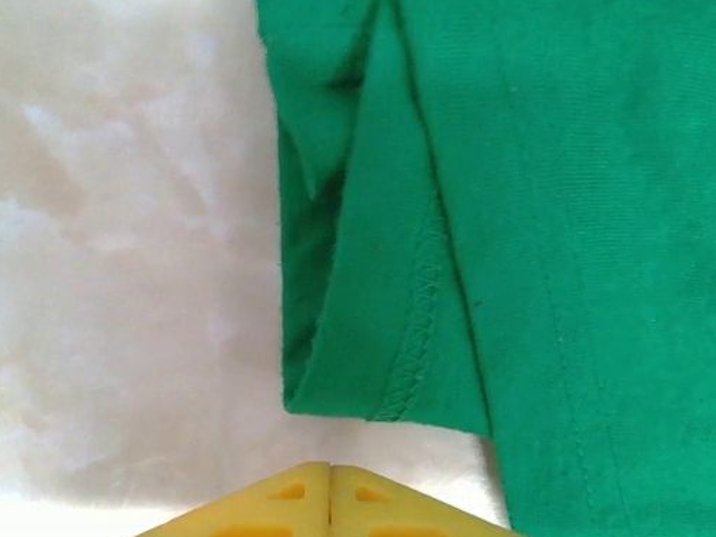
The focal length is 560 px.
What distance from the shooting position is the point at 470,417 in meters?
0.099

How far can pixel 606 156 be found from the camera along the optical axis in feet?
0.329

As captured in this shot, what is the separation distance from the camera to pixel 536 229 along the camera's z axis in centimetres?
9.9

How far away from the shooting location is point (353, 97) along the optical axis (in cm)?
9.8

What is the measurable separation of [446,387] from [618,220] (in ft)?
0.138

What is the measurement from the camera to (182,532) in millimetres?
67

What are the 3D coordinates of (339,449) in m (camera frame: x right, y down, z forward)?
(-0.004, 0.035, 0.108)

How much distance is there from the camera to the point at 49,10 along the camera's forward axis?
0.101 m

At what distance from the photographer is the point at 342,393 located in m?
0.090

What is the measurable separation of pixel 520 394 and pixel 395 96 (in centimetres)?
5.6

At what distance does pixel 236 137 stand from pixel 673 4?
0.264 feet

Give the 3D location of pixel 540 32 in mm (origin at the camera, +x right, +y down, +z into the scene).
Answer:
(31, -40, 99)

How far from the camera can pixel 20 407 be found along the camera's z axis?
10.4cm

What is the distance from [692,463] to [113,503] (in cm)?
11.0

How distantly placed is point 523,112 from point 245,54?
0.051 m

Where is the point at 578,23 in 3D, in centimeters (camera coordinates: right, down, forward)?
(3.8, -4.2, 10.0)

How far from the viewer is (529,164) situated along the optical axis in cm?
9.8

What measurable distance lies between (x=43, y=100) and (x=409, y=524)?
3.78 inches
